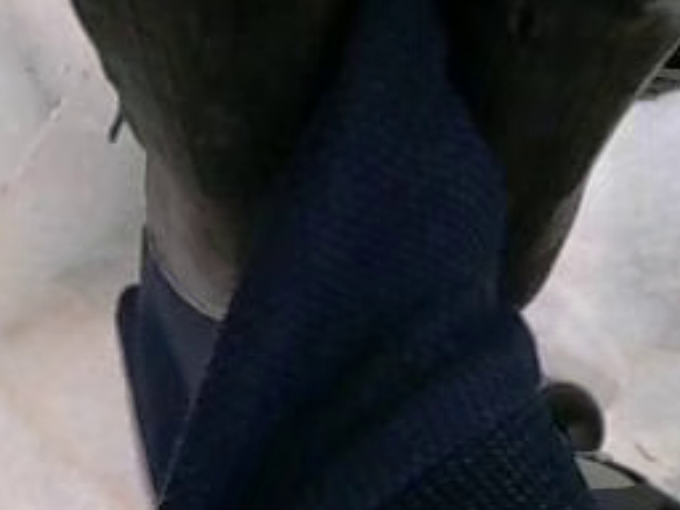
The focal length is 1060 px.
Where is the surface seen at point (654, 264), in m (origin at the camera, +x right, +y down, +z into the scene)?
(0.220, 0.007, 0.755)

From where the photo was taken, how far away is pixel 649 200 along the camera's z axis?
75.0 centimetres

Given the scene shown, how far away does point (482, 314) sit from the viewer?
0.216ft

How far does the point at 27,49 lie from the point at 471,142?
71.2cm

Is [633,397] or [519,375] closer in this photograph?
[519,375]

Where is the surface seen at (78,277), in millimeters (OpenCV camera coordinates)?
(-187, 16, 755)

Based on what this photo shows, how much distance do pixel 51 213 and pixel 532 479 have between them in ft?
2.34

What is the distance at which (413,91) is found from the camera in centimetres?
6.4

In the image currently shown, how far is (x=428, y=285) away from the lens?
6.4cm

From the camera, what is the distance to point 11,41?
728 mm

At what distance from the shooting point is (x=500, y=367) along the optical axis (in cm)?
6.5

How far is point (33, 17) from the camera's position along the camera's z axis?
728mm

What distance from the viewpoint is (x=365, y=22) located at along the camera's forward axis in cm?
6.4

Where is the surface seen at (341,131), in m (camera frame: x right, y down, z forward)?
(0.000, -0.007, 0.064)

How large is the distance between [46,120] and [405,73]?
706 mm

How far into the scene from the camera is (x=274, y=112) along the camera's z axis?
0.07 m

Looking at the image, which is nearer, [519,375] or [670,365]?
[519,375]

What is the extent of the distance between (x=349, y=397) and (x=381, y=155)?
14 millimetres
